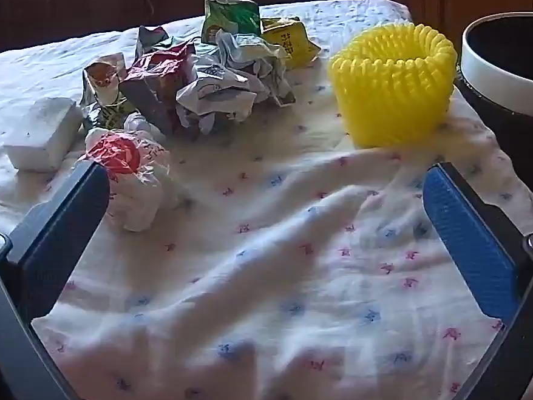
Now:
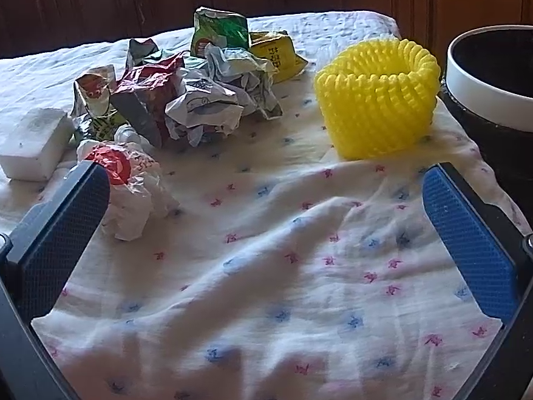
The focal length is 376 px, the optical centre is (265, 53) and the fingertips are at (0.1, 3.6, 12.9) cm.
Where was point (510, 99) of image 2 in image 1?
[526, 85]
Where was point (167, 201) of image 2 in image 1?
[177, 190]
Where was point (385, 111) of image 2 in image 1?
[400, 98]
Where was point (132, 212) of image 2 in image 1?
[141, 203]
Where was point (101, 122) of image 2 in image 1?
[110, 110]
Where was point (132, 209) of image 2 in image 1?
[141, 199]
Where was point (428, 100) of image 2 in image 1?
[445, 86]
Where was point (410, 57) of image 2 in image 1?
[426, 43]
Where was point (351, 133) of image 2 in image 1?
[366, 120]
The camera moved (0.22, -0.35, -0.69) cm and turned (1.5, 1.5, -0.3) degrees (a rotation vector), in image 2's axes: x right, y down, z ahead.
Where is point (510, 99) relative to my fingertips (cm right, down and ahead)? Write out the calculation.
Same point in image 1: (526, 85)
Lens distortion: too large to triangulate
Estimated depth ≈ 24.7 cm
Right of the camera ≈ 19.1 cm
Down from the camera ≈ 3.6 cm
From the fingertips = (right, down, depth) − fingertips = (19.1, 3.6, 24.7) − (0.1, 3.6, 12.9) = (19.0, 0.0, 11.8) cm
If I closed now, would that point be between the fingertips? no
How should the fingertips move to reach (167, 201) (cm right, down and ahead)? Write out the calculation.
Same point in image 1: (177, 190)
Lens distortion: too large to triangulate
Estimated depth ≈ 23.5 cm
Right of the camera ≈ -6.7 cm
Down from the camera ≈ 10.0 cm
From the fingertips = (right, down, depth) − fingertips = (-6.7, 10.0, 23.5) − (0.1, 3.6, 12.9) = (-6.8, 6.4, 10.6) cm
If I closed now, would that point be between the fingertips? no
